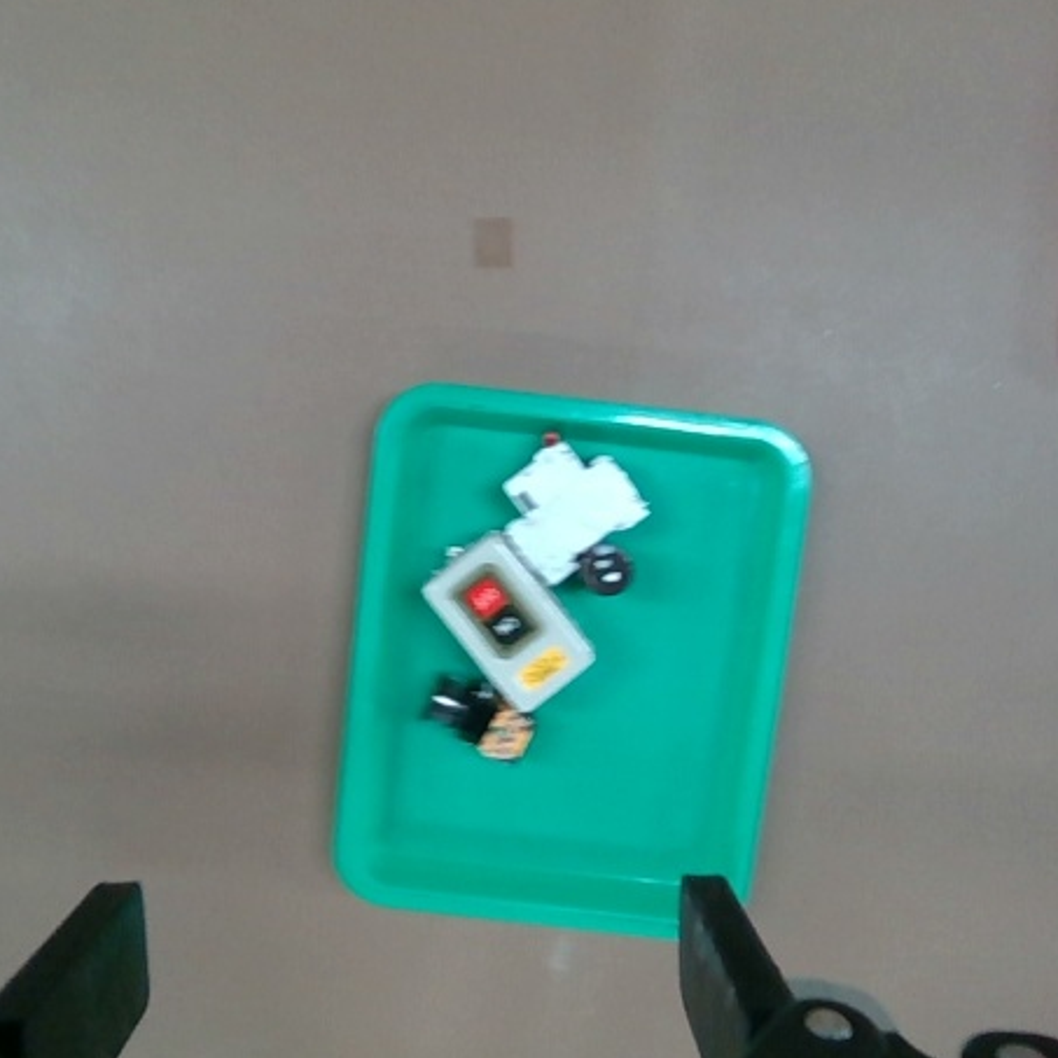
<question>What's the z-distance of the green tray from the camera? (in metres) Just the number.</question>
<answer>0.589</answer>
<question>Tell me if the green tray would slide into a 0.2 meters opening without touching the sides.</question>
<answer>no</answer>
